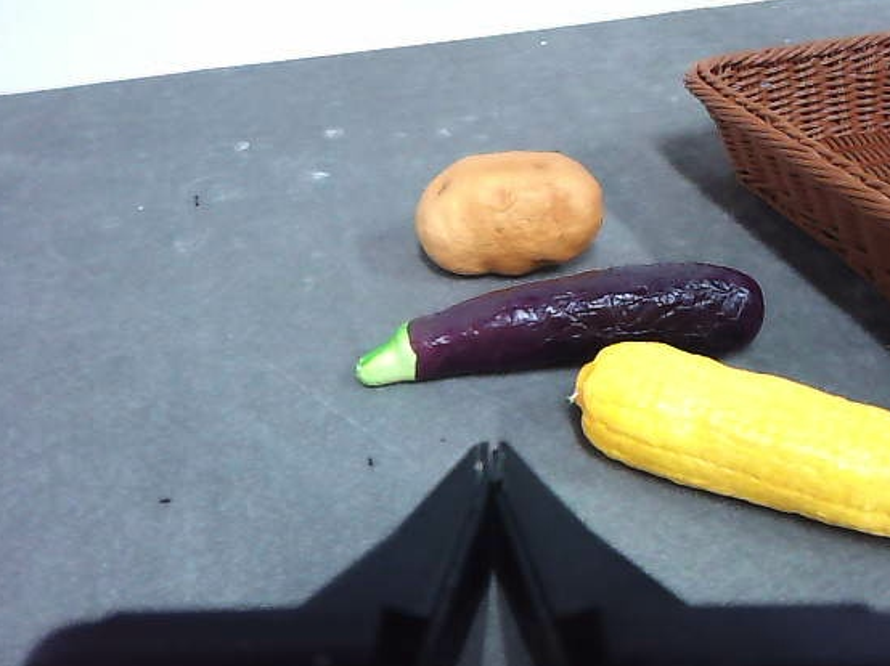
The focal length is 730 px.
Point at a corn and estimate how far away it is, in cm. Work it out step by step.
Pixel: (776, 440)
Edge pixels: (768, 508), (803, 384)
Span in the image = √((803 − 768)² + (508 − 384)²) = 129 px
True span ≈ 4.2 cm
Distance from the camera = focal length × true span ÷ span in the image = 730 × 4.2 ÷ 129 = 23.8 cm
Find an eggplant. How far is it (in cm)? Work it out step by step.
Pixel: (583, 320)
Edge pixels: (390, 335), (763, 303)
Span in the image = √((763 − 390)² + (335 − 303)²) = 374 px
True span ≈ 15.5 cm
Distance from the camera = focal length × true span ÷ span in the image = 730 × 15.5 ÷ 374 = 30.3 cm
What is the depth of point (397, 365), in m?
0.299
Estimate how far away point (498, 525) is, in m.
0.106
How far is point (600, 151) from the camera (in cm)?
49.6
